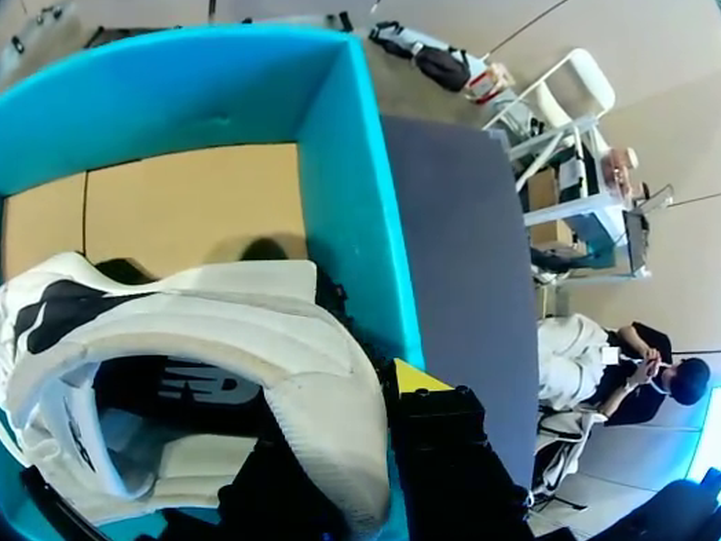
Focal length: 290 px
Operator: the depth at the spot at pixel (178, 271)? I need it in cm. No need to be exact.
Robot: About 20cm
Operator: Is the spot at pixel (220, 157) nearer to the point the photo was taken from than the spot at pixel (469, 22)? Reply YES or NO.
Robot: YES
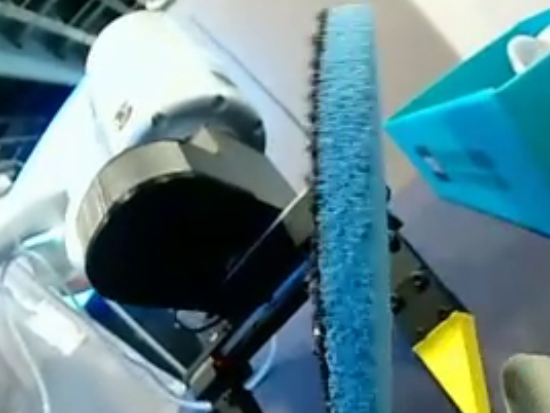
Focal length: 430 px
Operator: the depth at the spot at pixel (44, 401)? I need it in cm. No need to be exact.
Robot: About 68cm
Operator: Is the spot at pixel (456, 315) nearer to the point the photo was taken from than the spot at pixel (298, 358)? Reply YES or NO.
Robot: YES
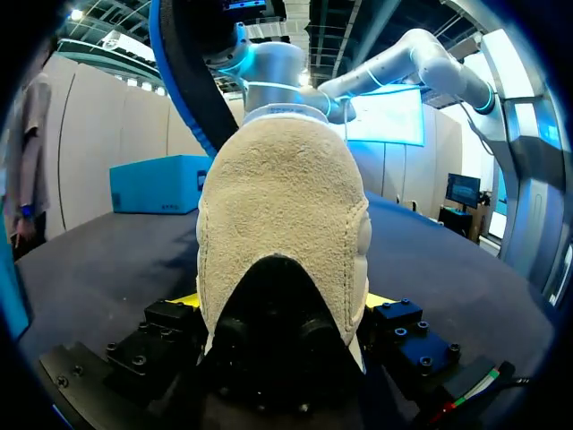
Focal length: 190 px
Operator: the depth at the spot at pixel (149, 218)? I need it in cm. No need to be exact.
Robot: About 37cm
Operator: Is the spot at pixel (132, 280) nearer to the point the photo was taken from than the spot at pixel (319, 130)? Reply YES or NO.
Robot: NO
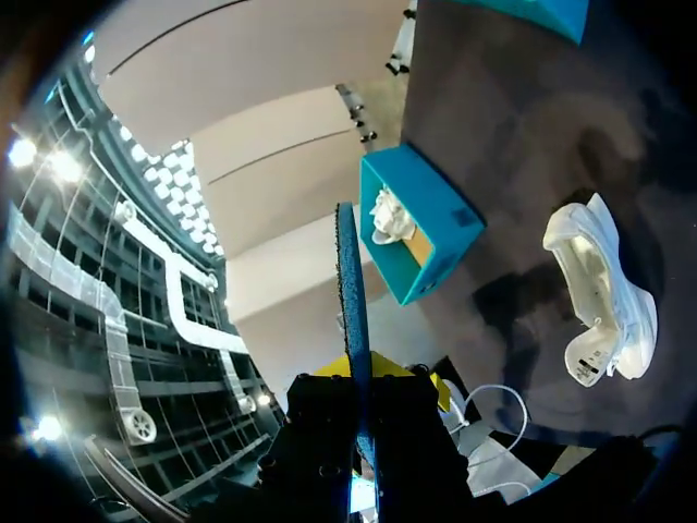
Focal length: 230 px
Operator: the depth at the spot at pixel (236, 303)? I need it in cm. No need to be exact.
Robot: About 163cm
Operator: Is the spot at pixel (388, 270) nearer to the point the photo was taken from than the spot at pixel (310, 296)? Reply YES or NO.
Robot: YES
